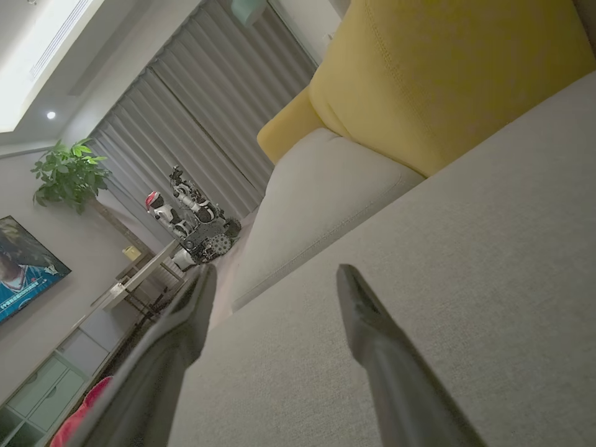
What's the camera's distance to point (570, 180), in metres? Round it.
0.3 m
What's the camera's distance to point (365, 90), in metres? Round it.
0.7 m
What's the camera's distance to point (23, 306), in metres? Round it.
2.1 m
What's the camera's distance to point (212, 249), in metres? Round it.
3.0 m
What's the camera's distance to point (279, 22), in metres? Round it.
3.4 m
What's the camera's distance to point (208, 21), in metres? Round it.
3.4 m
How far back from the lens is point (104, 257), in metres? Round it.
3.2 m
